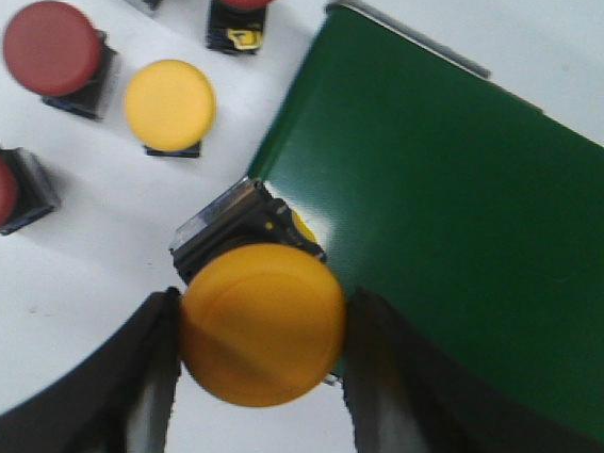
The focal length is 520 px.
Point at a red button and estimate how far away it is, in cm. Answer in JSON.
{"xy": [51, 43], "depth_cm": 21.4}
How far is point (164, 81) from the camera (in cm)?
21.9
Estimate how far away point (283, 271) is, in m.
0.111
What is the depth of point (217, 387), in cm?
11.5
